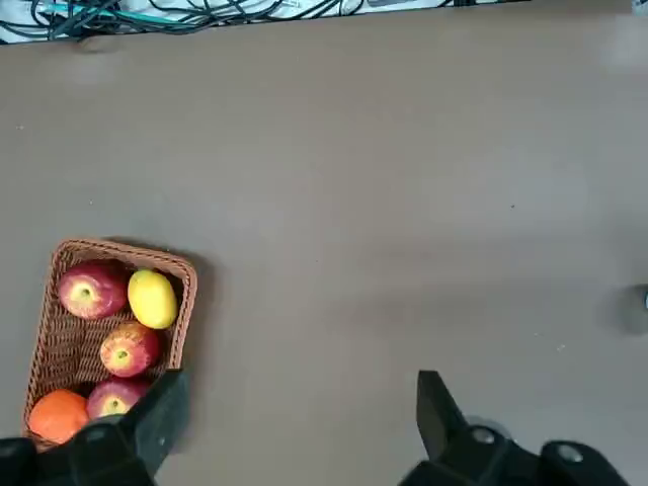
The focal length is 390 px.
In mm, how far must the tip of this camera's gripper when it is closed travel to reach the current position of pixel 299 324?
433

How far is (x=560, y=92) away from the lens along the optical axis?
0.58m

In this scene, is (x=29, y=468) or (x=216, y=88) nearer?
(x=29, y=468)

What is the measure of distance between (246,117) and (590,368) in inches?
25.14

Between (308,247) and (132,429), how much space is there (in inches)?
18.80

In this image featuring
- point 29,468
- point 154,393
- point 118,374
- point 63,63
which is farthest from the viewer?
point 63,63

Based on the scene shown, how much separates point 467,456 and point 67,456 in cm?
9.4

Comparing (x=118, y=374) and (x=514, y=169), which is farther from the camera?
(x=514, y=169)

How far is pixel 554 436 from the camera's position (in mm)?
594

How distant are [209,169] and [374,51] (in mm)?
298

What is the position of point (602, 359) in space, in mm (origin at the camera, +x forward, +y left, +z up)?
(591, -421, -169)

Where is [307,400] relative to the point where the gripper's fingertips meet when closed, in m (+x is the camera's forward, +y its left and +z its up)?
(0.431, 0.019, -0.177)

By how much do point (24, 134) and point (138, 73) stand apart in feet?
0.62

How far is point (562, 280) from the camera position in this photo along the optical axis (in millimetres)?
587

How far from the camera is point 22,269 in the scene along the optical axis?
576mm

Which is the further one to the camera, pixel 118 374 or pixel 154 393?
pixel 118 374

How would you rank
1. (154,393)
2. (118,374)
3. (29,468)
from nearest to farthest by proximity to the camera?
(29,468) < (154,393) < (118,374)

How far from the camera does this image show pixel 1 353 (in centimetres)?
57.8

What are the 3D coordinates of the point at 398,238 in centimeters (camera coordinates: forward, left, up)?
(58.2, -10.7, 1.5)

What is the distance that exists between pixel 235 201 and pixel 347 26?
1.000 ft

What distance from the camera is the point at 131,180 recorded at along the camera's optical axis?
0.57 metres

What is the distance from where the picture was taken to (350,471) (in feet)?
1.94

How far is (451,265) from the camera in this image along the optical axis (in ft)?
1.92

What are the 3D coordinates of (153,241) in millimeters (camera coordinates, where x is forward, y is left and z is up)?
(576, 254, 10)

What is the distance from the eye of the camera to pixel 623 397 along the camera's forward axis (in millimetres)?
593

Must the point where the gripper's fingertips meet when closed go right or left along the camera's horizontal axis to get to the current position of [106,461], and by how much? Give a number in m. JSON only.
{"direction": "left", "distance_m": 0.039}

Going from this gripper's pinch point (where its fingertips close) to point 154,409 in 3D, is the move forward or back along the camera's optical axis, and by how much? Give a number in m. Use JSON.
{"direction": "back", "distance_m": 0.043}
